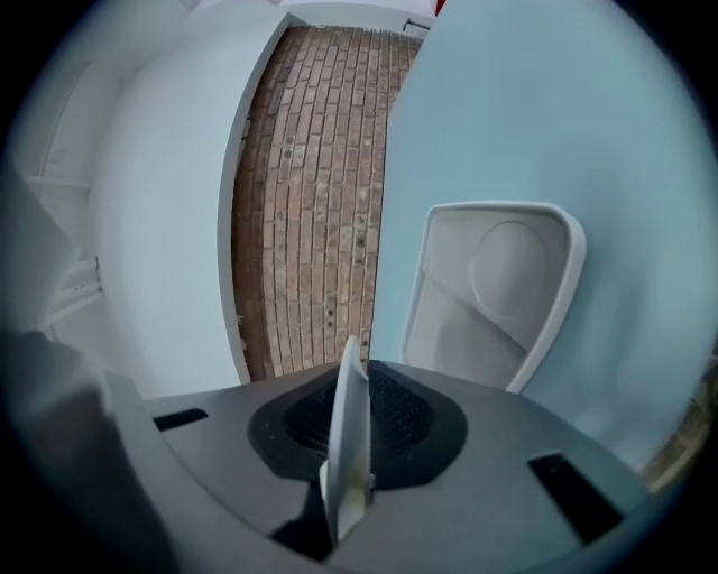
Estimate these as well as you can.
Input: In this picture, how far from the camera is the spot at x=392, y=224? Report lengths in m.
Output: roughly 0.614 metres
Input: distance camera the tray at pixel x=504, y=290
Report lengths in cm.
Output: roughly 13.8 centimetres
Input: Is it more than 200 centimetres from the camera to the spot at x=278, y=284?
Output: no
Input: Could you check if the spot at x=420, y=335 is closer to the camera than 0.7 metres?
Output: yes
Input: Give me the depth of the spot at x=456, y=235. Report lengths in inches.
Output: roughly 8.6 inches
